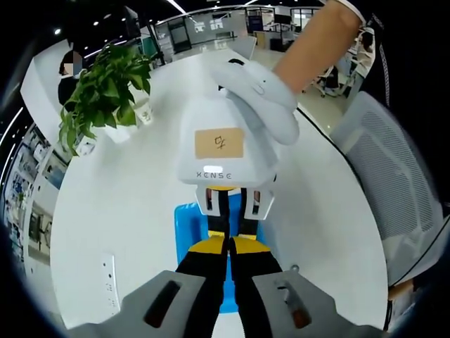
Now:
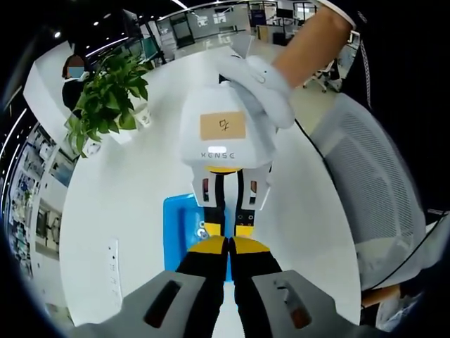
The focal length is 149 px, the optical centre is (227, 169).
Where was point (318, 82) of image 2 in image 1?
[317, 87]
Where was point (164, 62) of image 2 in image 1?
[163, 63]
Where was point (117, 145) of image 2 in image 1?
[113, 143]
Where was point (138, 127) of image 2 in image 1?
[137, 123]
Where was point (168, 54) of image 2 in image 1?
[167, 56]
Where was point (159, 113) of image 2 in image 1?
[161, 110]
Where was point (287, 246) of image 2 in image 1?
[324, 252]
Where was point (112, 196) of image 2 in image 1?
[107, 201]
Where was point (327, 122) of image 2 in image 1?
[347, 119]
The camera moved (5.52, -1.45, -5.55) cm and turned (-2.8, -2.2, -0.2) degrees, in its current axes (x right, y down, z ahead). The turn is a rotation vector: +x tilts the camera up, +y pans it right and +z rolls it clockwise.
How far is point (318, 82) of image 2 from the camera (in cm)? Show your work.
In image 1: (317, 87)
Lens distortion: too large to triangulate
Estimated depth ≈ 176.4 cm
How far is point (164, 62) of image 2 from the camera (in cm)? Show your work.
In image 1: (163, 63)
Lens distortion: too large to triangulate
Estimated depth ≈ 128.2 cm
